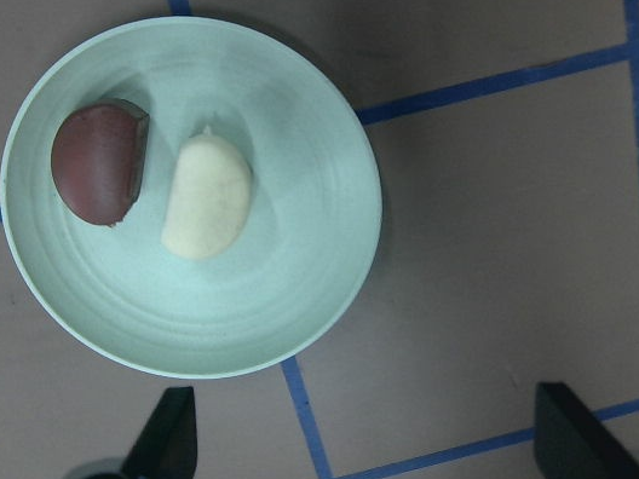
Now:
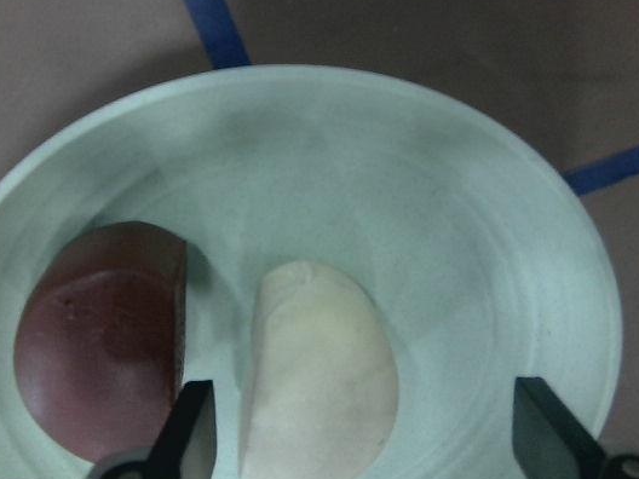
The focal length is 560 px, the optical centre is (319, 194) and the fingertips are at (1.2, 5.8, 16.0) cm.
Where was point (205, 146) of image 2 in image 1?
[165, 63]
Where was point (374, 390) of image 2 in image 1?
[234, 193]
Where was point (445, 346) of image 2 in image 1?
[292, 205]
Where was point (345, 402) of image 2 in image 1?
[217, 196]
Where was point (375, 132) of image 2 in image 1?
[255, 66]
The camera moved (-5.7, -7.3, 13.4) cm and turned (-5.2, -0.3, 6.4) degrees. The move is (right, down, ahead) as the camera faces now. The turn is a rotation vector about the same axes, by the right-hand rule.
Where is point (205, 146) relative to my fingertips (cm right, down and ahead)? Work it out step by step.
Match in image 1: (165, 63)
Lens distortion: small
Corrected for the turn = (165, 63) rotated by (5.2, 0.3, -6.4) degrees = (148, 27)
Disparity in y = 27 − 146 = -119 px
Pixels from centre = 27 − 194 = -167 px
Depth = (focal length × move down − pixels from centre × move ahead) ÷ disparity = (560 × (-7.3) − (-167) × 13.4) ÷ (-119) = (-4088 − (-2237.8)) ÷ (-119) = -1850.2 ÷ (-119) = 15.5 cm
Right of the camera = (x − centre x) × depth ÷ focal length = (205 − 319) × 15.5 ÷ 560 = -3.2 cm
Down from the camera = (y − centre y) × depth ÷ focal length = (146 − 194) × 15.5 ÷ 560 = -1.3 cm
From the fingertips = (right, down, depth) − fingertips = (-3.2, -1.3, 15.5) − (1.2, 5.8, 16.0) = (-4.4, -7.1, -0.5) cm
Between the fingers? no
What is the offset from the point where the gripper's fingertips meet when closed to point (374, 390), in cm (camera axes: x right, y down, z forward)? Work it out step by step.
Match in image 1: (234, 193)
Lens distortion: small
Corrected for the turn = (234, 193) rotated by (5.2, 0.3, -6.4) degrees = (234, 152)
Disparity in y = 152 − 390 = -238 px
Pixels from centre = 152 − 194 = -42 px
Depth = (focal length × move down − pixels from centre × move ahead) ÷ disparity = (560 × (-7.3) − (-42) × 13.4) ÷ (-238) = (-4088 − (-562.8)) ÷ (-238) = -3525.2 ÷ (-238) = 14.8 cm
Right of the camera = (x − centre x) × depth ÷ focal length = (374 − 319) × 14.8 ÷ 560 = 1.5 cm
Down from the camera = (y − centre y) × depth ÷ focal length = (390 − 194) × 14.8 ÷ 560 = 5.2 cm
From the fingertips = (right, down, depth) − fingertips = (1.5, 5.2, 14.8) − (1.2, 5.8, 16.0) = (0.3, -0.6, -1.2) cm
Between the fingers? yes
